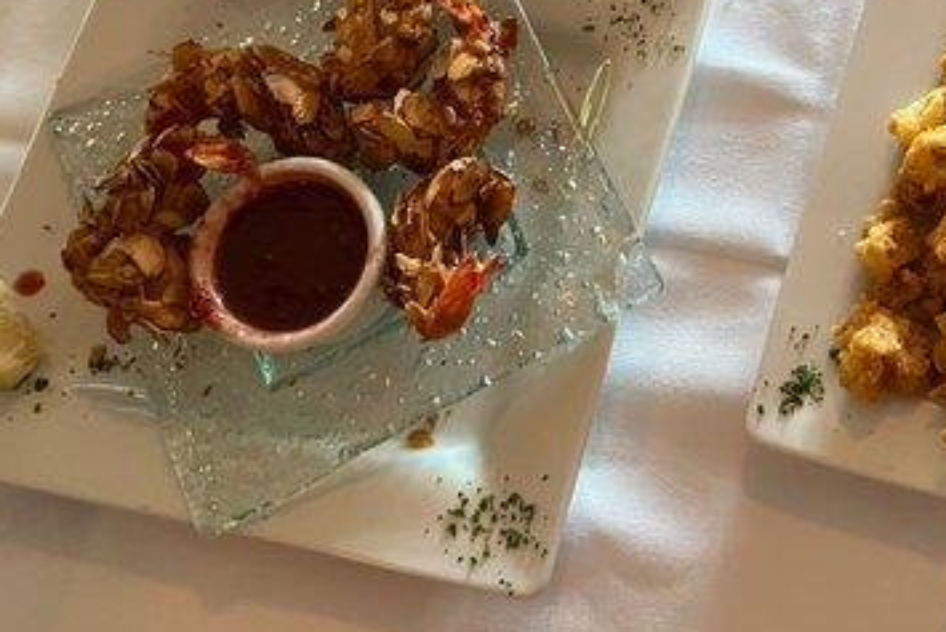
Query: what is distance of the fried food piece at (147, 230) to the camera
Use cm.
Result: The depth is 99.3 centimeters.
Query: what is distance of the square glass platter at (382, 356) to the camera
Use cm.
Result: The depth is 100.6 centimeters.
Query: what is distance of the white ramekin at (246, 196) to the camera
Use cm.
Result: The depth is 100.0 centimeters.
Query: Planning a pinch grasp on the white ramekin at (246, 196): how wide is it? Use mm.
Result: My estimate is 87 millimeters.
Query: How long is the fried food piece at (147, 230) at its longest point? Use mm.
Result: That's around 91 millimeters.
